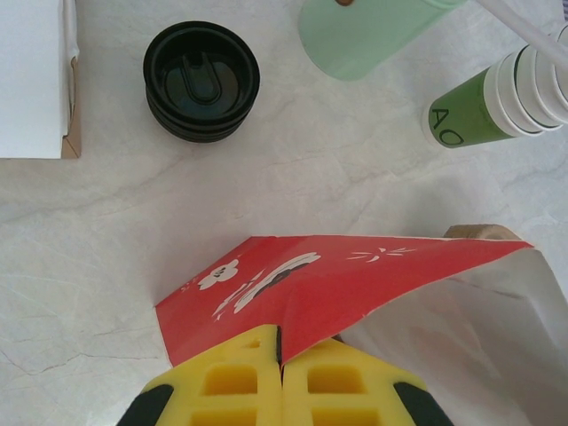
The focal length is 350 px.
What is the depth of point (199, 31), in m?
0.28
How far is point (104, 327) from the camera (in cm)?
28.4
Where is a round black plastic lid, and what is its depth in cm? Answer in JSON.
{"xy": [201, 74], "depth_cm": 29.1}
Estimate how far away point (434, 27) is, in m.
0.46
